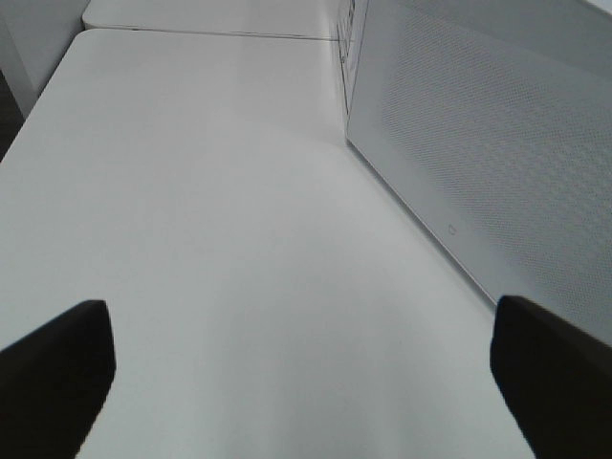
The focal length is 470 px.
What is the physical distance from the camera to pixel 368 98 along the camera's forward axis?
48.7 centimetres

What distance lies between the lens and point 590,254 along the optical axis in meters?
0.31

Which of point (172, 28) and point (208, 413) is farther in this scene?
point (172, 28)

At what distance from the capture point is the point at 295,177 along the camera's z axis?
519 millimetres

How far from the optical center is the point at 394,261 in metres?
0.45

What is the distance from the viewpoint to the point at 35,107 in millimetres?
579

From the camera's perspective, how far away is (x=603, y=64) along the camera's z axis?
0.27m

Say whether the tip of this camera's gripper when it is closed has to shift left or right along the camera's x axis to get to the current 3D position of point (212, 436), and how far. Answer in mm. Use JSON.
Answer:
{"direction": "left", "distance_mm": 64}

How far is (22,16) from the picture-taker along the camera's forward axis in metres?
0.57

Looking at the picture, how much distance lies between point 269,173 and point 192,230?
0.363 feet

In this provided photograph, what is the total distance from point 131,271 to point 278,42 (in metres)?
0.43

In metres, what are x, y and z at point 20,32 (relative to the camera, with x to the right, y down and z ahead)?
(-0.339, -0.210, 0.568)

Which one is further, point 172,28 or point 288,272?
point 172,28

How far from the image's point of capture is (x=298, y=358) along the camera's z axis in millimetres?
378

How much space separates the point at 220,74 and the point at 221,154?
6.46 inches

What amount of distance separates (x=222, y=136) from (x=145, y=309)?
0.24 metres

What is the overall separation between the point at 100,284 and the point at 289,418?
200 millimetres

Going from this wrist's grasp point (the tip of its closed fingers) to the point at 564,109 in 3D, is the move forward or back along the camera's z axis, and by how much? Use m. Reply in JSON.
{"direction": "forward", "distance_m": 0.174}

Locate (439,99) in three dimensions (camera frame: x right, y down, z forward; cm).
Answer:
(11.2, -9.0, 39.4)

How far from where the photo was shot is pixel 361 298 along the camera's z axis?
0.42 metres

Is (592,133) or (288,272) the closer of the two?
(592,133)

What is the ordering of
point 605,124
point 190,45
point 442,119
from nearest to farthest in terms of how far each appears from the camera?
point 605,124 → point 442,119 → point 190,45

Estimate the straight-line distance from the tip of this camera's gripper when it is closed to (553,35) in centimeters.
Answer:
26.1

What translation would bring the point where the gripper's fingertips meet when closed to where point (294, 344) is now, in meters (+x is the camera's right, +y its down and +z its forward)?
(-0.008, 0.079, 0.265)

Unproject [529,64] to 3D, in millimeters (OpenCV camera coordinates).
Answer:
(145, -93, 307)

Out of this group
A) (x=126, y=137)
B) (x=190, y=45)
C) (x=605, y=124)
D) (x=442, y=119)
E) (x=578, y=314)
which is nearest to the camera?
(x=605, y=124)

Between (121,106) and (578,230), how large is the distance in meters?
0.51
